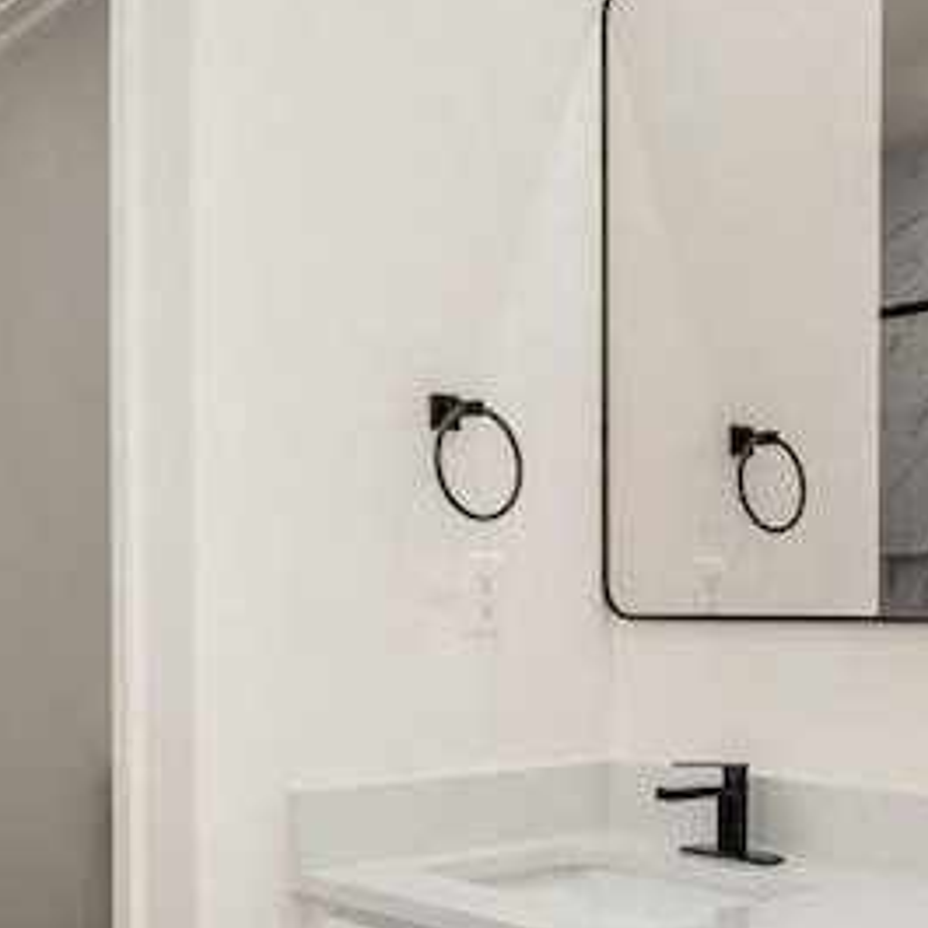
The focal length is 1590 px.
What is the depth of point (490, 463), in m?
2.234
